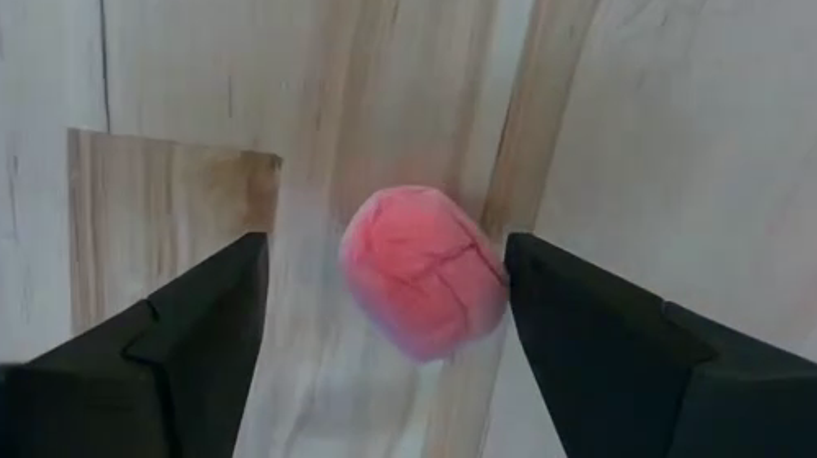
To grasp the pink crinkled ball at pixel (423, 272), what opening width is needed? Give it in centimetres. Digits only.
2.7
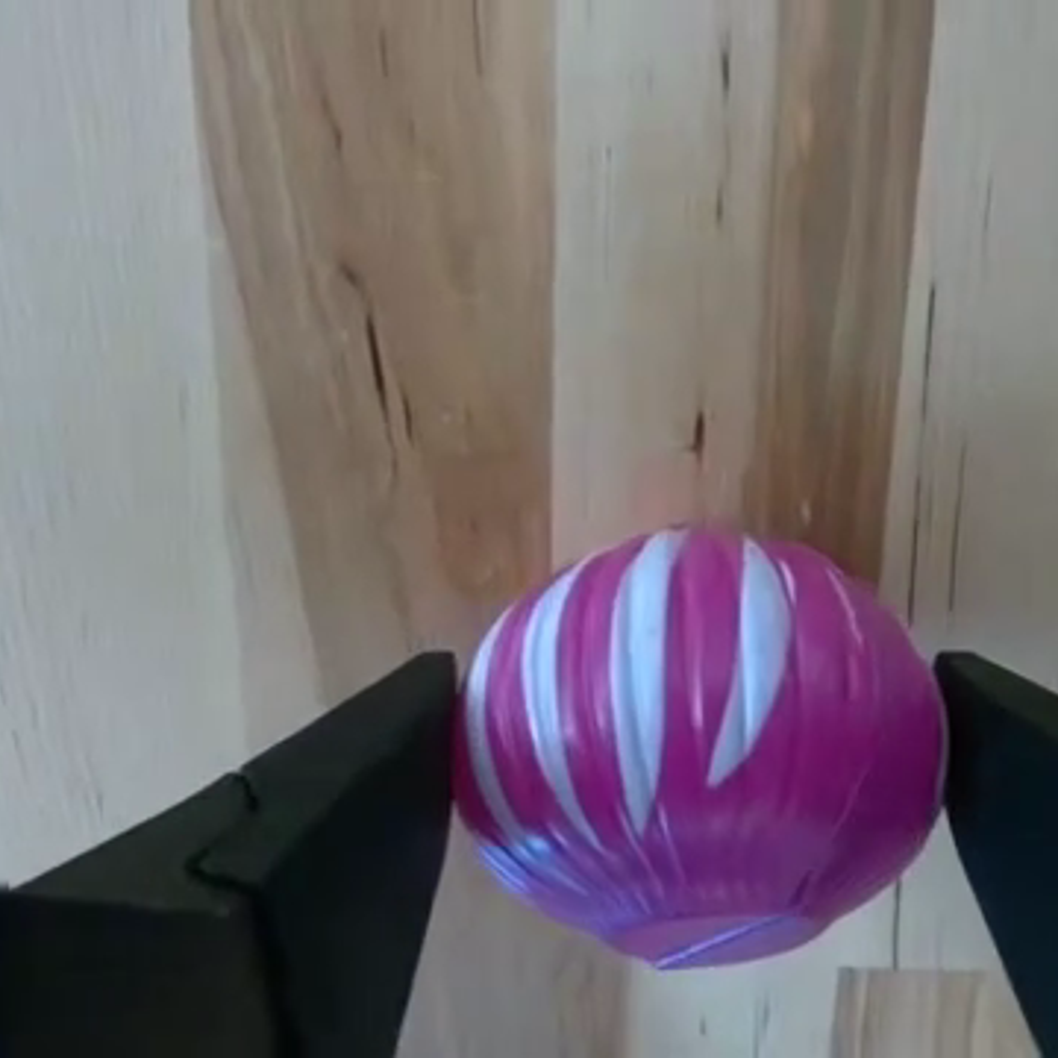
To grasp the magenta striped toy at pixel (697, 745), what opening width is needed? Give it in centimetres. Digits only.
4.7
